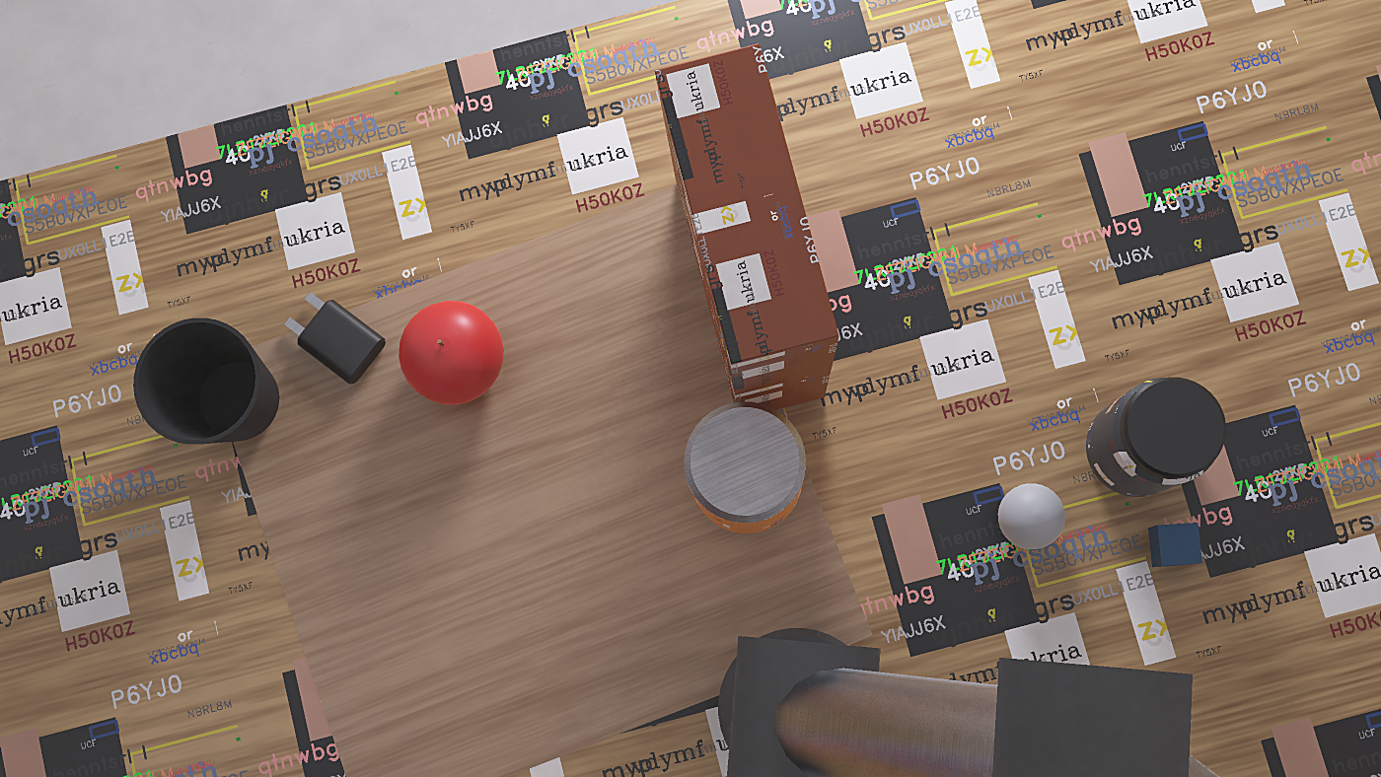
need distance the charger at column 338, row 339 to the ball at column 1031, row 516
A: 47.3 centimetres
B: 27.6 centimetres
C: 81.3 centimetres
Answer: A
Estimate the camera's range to the cube at column 1175, row 544.
A: 106.4 centimetres
B: 167.4 centimetres
Answer: A
Would you say the cup at column 204, row 385 lies more than 60 centimetres from where the camera is?
A: No
B: Yes
Answer: B
How far do you reckon the cup at column 204, row 385 is from the cube at column 1175, row 544?
A: 32.8 centimetres
B: 65.5 centimetres
Answer: B
Distance of the surface at column 903, row 485 from the lens?
A: 367.2 centimetres
B: 110.4 centimetres
C: 164.8 centimetres
D: 245.9 centimetres
Answer: B
Let me know the depth of the surface at column 728, row 669.
A: 106.0 centimetres
B: 159.4 centimetres
C: 46.8 centimetres
D: 70.4 centimetres
Answer: A
Range to the charger at column 338, row 339?
A: 62.8 centimetres
B: 35.3 centimetres
C: 199.4 centimetres
D: 111.9 centimetres
Answer: D
